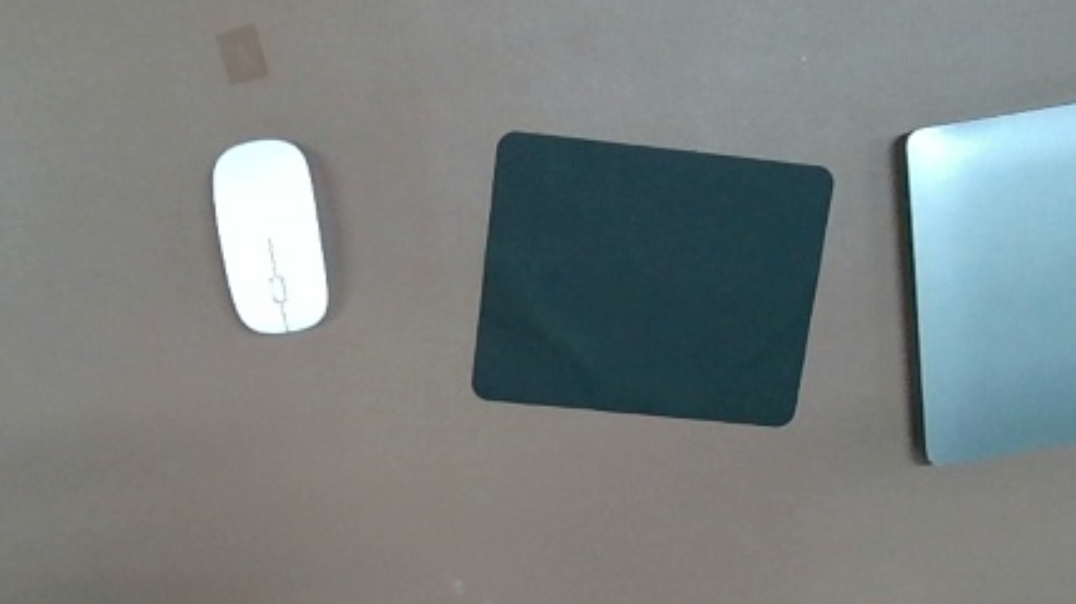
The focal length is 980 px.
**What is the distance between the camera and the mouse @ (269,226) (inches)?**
Around 22.8in.

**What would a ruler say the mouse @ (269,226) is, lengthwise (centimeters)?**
Around 11.2cm.

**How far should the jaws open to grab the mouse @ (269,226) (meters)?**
Around 0.057m.

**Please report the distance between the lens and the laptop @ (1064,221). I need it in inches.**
Around 23.4in.

